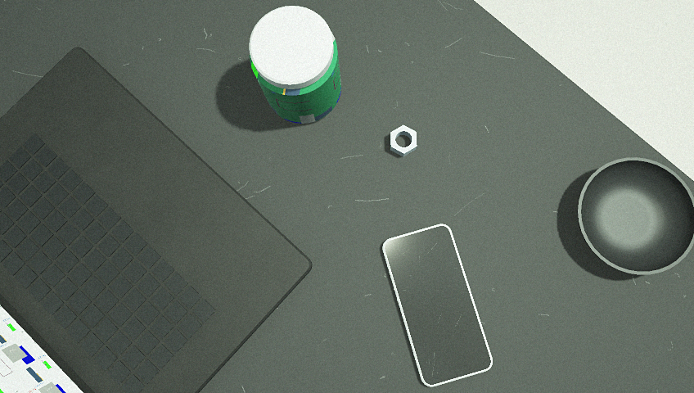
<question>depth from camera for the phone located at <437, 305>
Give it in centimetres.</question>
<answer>55.1</answer>
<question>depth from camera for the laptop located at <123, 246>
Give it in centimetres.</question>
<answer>56.7</answer>
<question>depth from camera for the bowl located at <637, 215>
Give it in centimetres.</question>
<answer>56.5</answer>
